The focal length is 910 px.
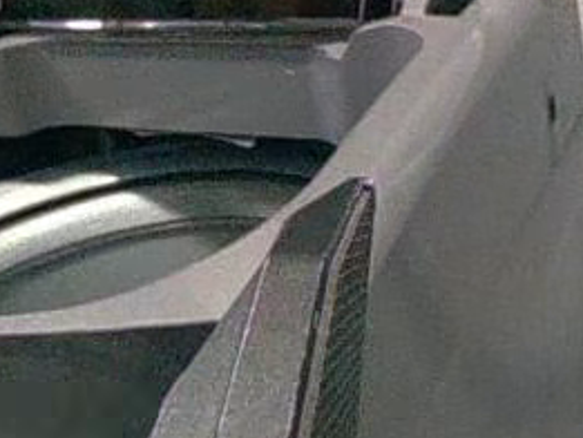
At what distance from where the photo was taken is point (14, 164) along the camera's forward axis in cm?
67.2

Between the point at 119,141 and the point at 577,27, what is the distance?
1.066ft

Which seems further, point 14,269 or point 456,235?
point 14,269

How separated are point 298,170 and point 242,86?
0.068 metres

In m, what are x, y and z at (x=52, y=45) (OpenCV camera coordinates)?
(-0.153, -0.114, 0.610)

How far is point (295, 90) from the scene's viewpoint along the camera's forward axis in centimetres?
52.4

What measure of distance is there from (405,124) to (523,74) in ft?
0.397

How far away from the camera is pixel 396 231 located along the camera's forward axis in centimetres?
31.0

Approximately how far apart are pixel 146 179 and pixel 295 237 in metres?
0.569

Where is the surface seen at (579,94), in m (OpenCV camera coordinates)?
(0.180, -0.076, 0.544)

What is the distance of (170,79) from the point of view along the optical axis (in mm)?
571

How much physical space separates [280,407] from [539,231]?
0.425 m

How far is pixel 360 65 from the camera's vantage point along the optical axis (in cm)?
47.7

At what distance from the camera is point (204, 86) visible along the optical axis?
0.559 meters

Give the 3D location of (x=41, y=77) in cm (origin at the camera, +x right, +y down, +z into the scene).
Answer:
(-16.2, -9.5, 62.3)

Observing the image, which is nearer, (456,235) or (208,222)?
(456,235)

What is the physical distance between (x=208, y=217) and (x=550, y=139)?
0.254 metres

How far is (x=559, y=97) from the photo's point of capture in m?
0.500

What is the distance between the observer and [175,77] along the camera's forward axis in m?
0.568

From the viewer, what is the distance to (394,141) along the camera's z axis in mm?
335
